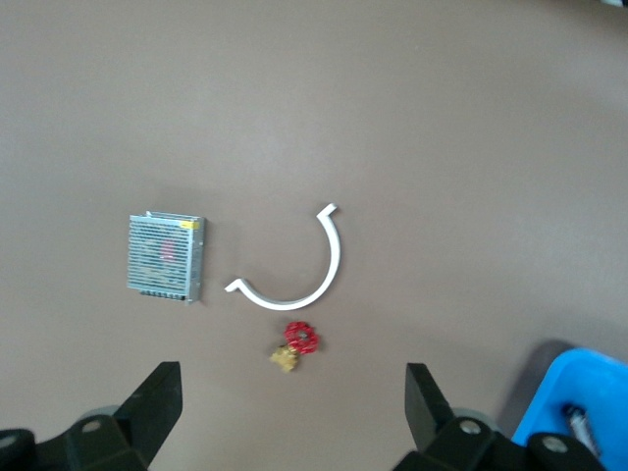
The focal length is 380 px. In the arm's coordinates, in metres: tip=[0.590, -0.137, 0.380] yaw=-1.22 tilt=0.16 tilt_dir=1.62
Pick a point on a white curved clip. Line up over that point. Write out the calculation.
White curved clip: at (240, 284)
Going straight down, the gripper lands at: (352, 272)
Gap right in the image: about -0.160 m
Gap up in the image: about -0.015 m
Image right, in the arm's axes = (cos(yaw), sin(yaw)) = (cos(-1.22), sin(-1.22)) = (0.344, -0.939)
Image up, in the arm's axes = (-sin(yaw), cos(yaw)) = (0.939, 0.344)
Move = gap right * image right + gap up * image up = -0.160 * (0.344, -0.939) + (-0.015) * (0.939, 0.344) = (-0.069, 0.145) m
Goal = tip + move = (0.590, -0.137) + (-0.069, 0.145) = (0.521, 0.008) m
Length of the move = sqrt((-0.069)^2 + 0.145^2) = 0.161 m
Lined up before moving (within 0.02 m)? 0.161 >= 0.02, so no
